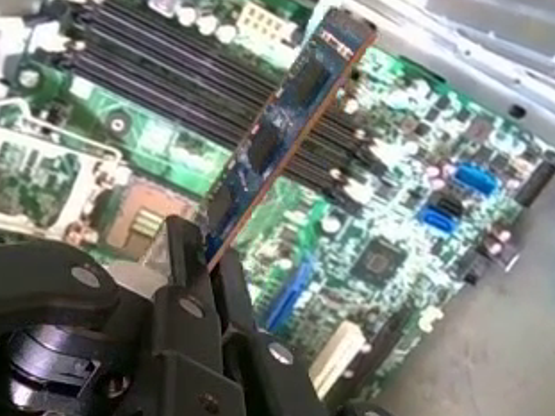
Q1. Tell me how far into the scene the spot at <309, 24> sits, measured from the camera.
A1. 30.4 cm.

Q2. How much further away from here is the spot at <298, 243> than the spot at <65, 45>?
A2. I'd say 6.7 cm.

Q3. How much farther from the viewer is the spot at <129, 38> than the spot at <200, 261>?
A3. Just about 15.6 cm.

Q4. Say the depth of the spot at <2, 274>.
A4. It's 9.5 cm away.

